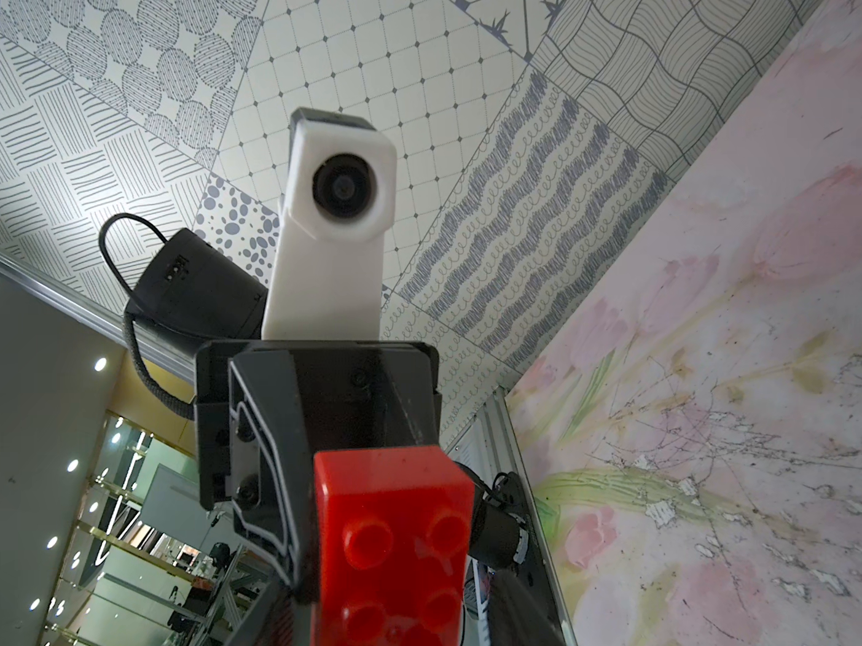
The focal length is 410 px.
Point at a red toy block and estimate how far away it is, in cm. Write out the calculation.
Position in the image: (393, 495)
Endpoints: (320, 589), (461, 593)
Size in pixels = √((461 - 320)² + (593 - 589)²) = 141 px
Real size ≈ 2.9 cm
Distance from the camera = focal length · real size / size in pixels = 410 · 2.9 / 141 = 8.4 cm
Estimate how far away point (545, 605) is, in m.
0.415
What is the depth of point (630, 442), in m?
0.425
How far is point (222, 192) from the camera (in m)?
0.655
